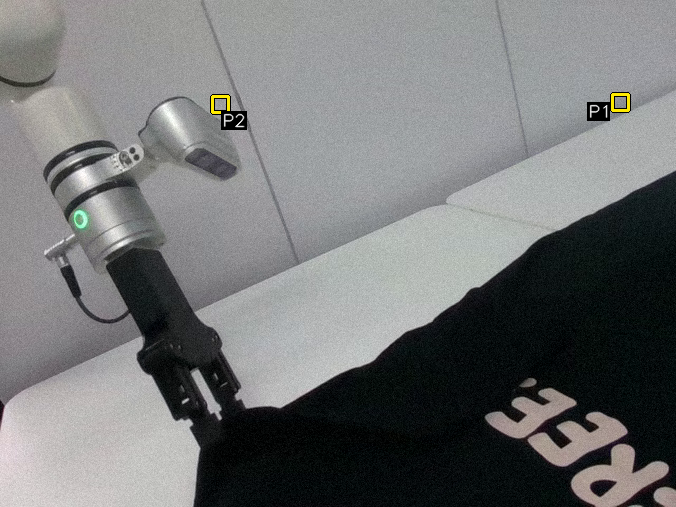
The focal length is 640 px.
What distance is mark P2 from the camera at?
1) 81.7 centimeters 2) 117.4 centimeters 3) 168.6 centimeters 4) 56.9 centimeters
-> 1) 81.7 centimeters
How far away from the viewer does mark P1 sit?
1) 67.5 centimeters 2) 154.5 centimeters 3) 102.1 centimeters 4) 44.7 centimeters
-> 3) 102.1 centimeters
